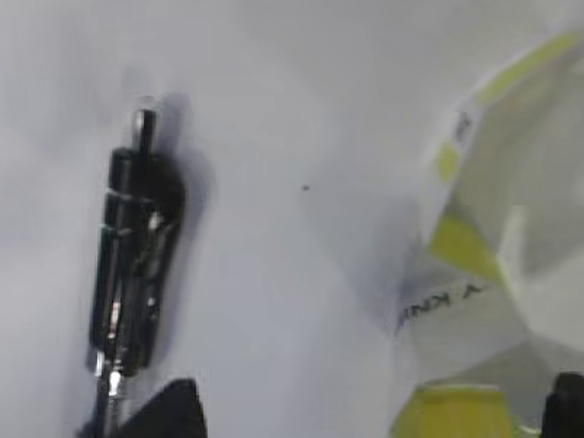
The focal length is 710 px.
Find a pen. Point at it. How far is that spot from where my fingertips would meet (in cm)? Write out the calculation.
Where the fingertips would meet: at (369, 397), depth ~ 12.1 cm
Pen: at (146, 195), depth ~ 14.6 cm
Ahead = object depth - fingertip depth = 14.6 - 12.1 = 2.5 cm
Right of the fingertips ~ -4.6 cm
Down from the fingertips ~ -3.6 cm
Straight-line distance = sqrt(ahead**2 + right**2 + down**2) = sqrt(2.5**2 + (-4.6)**2 + (-3.6)**2) = 6.4 cm
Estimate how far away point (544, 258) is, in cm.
15.8
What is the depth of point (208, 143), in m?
0.153
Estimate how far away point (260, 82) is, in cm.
14.9
